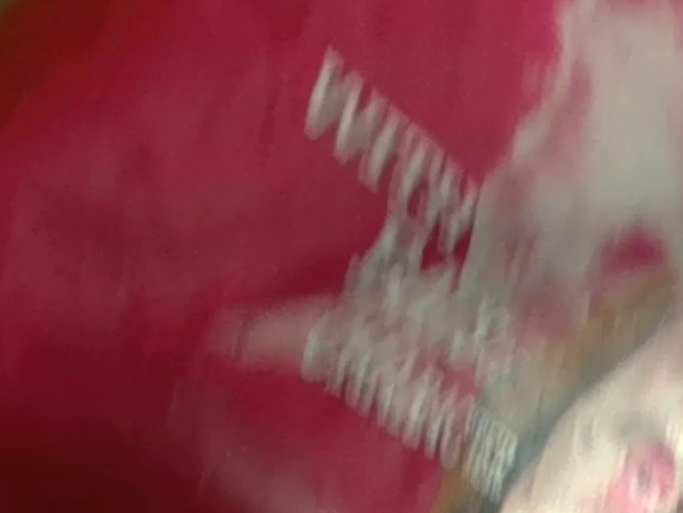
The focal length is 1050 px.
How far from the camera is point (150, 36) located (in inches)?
3.85

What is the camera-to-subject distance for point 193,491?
99 millimetres

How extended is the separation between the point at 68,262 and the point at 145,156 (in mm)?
11

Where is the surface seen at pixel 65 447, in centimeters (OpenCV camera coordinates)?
(-2.2, 1.6, 9.6)

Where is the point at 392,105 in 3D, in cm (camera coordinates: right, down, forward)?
(0.5, -1.5, 10.3)

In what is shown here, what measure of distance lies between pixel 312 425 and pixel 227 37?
1.44 inches

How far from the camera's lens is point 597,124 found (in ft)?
0.36

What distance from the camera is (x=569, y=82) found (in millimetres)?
109

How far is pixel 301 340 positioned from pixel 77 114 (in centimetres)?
2.8

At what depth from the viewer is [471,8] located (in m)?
0.10

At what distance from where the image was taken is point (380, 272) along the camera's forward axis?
10.4 cm

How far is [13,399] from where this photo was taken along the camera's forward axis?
9.5 cm

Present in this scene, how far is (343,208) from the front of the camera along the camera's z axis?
10.3cm

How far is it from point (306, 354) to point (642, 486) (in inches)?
1.74

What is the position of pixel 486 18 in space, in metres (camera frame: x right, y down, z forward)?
(0.015, -0.024, 0.106)

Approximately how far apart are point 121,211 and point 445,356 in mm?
34

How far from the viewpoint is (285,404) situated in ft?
0.33
